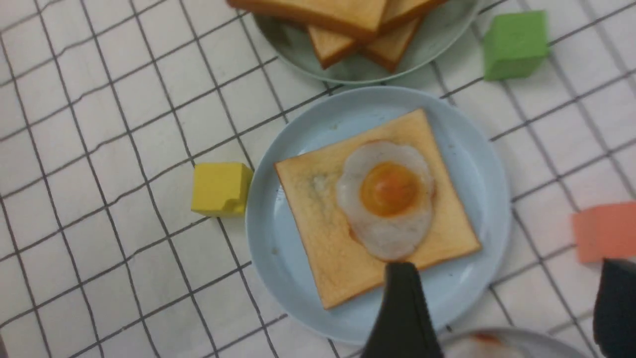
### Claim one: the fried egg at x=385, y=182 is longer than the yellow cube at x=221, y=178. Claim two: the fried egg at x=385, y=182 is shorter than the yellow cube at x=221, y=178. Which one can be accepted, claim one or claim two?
Claim one

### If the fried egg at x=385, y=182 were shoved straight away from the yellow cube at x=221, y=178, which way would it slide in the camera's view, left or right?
Right

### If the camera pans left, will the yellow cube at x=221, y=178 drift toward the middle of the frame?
Yes

